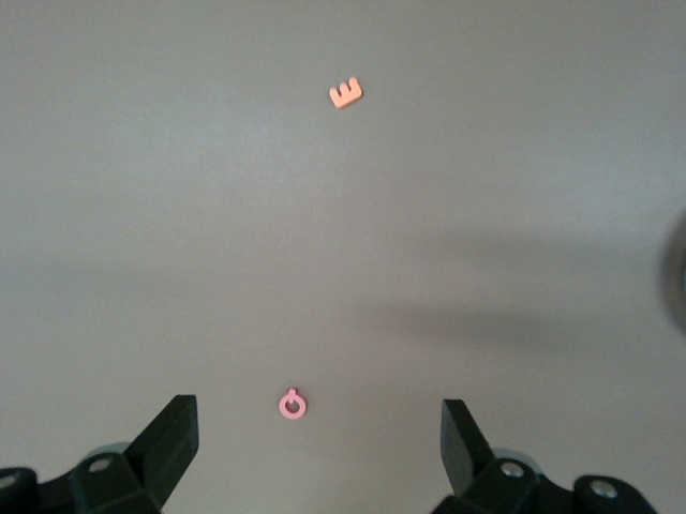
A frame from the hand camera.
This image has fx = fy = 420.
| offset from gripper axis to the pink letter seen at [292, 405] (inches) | 2.3 left; 5.7 down |
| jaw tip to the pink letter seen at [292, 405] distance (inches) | 14.6 |
